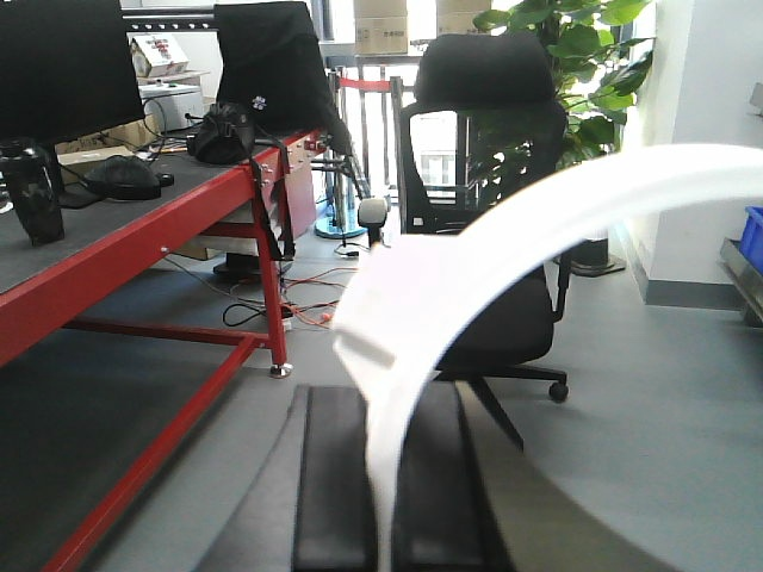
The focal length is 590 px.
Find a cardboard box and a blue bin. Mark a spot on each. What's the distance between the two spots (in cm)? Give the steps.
Cardboard box: pixel (377, 35), depth ≈ 275.9 cm
Blue bin: pixel (751, 244), depth ≈ 188.0 cm
Gap in the image plane ≈ 156.4 cm
Depth gap = 275.9 - 188.0 = 87.9 cm
Total distance = √(gap in the image plane² + depth gap²) = √(156.4² + 87.9²) = 179.4 cm
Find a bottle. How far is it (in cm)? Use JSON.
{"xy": [25, 163], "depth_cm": 112.9}
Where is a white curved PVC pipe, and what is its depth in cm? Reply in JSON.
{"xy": [417, 291], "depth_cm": 9.5}
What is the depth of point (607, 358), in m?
2.03
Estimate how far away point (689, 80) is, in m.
1.99
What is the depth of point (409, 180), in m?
1.80
